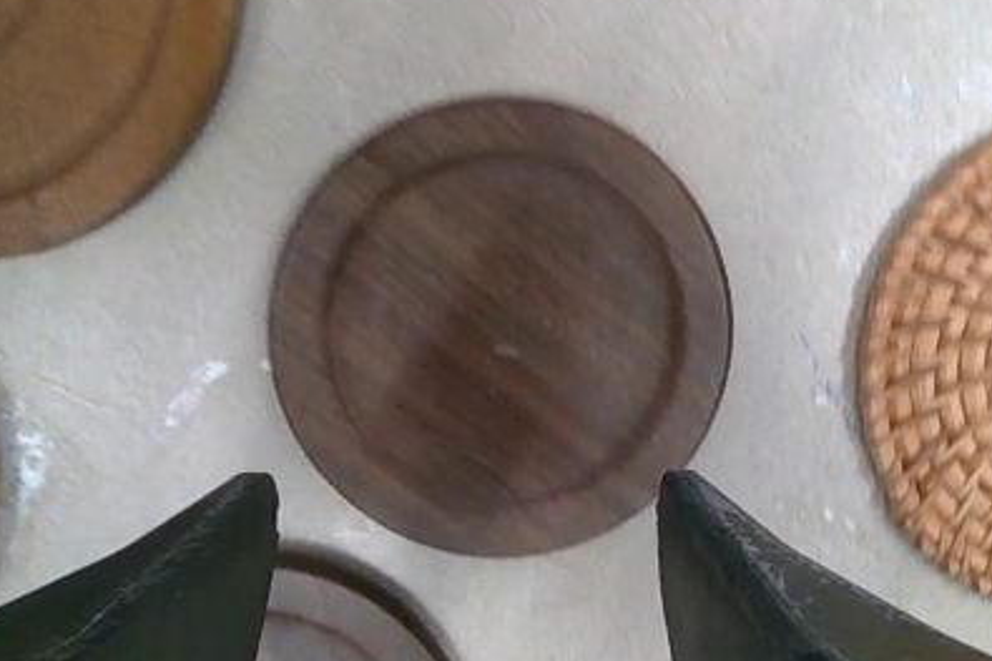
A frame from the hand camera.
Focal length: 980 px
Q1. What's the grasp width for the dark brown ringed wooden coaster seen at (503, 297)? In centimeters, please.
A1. It measures about 8.8 cm.

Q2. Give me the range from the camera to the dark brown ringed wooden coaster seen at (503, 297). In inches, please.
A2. It's 7.4 in away.

